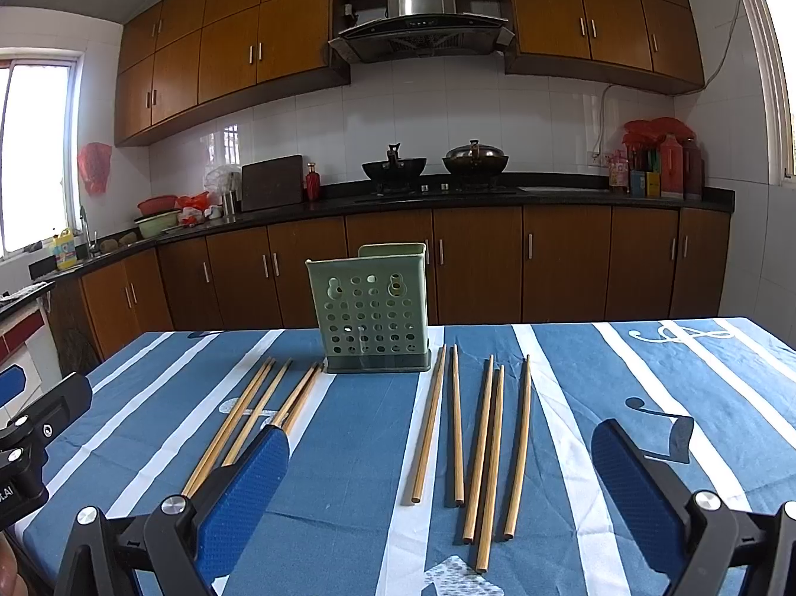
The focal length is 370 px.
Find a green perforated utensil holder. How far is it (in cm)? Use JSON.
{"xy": [368, 298], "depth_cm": 40.0}
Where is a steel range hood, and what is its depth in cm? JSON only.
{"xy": [420, 23], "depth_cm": 125.2}
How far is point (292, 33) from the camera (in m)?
1.30
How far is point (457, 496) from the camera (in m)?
0.25
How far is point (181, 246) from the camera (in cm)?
152.1
